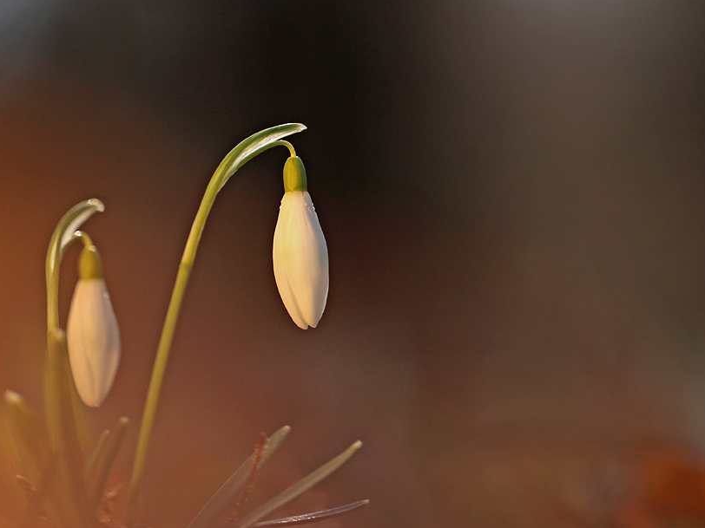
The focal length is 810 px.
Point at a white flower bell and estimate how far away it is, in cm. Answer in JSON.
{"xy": [300, 251], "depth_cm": 12.9}
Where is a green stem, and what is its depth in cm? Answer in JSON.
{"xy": [180, 290], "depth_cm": 13.3}
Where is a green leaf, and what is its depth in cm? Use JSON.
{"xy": [292, 492], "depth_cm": 13.5}
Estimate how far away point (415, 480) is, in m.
0.16
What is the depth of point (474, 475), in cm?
17.0
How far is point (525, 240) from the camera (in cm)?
19.1
